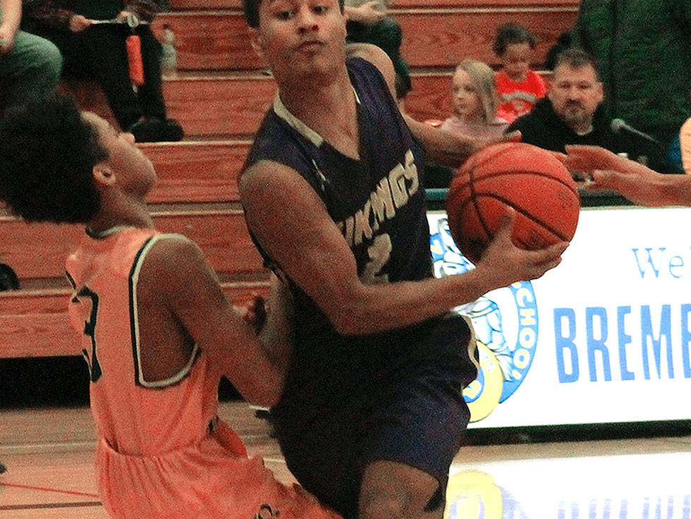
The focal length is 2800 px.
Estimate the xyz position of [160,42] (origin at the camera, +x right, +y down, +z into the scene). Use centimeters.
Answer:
(-109, -128, 1649)

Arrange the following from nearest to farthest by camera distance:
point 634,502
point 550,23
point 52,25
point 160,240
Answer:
point 160,240 < point 634,502 < point 52,25 < point 550,23

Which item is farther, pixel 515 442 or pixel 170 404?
pixel 515 442

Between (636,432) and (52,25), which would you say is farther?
(52,25)

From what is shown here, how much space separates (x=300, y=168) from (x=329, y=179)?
0.09m

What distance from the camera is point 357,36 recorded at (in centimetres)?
1539

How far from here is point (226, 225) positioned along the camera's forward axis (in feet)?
50.4

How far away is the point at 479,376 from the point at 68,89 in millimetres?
4816

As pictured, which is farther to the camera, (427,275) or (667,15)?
(667,15)

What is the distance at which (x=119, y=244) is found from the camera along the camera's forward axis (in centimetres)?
577

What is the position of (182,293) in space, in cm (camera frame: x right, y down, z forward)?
(-33, 7, 560)

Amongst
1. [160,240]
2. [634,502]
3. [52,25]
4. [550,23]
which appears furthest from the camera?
[550,23]

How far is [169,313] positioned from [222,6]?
12.4m

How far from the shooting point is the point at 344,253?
5.48 meters

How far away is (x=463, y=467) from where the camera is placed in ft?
36.2

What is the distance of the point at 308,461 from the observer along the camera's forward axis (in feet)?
19.6

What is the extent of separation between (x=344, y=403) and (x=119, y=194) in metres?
0.65

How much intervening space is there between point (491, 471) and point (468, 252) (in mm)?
4962

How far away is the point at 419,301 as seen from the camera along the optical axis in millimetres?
5496

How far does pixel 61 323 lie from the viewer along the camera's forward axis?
14116 mm

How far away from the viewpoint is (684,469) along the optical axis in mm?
10870

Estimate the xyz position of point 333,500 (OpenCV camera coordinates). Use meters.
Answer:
(-0.03, 0.52, 5.99)

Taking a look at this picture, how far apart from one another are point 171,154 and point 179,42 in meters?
1.99
